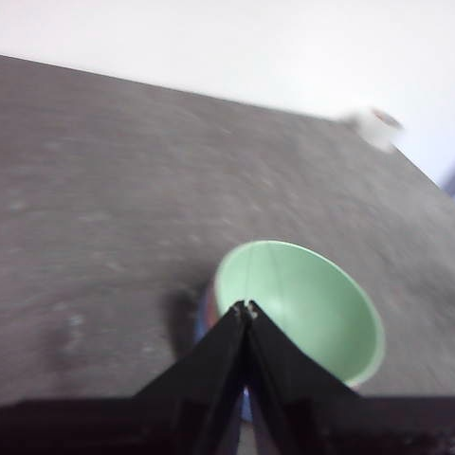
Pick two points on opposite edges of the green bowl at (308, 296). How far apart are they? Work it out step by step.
Physical size ≈ 15.4 cm
Edges: (222, 259), (384, 347)
Size in pixels = √((384 - 222)² + (347 - 259)²) = 184 px
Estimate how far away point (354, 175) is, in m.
0.90
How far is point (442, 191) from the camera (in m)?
1.06
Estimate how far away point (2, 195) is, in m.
0.47
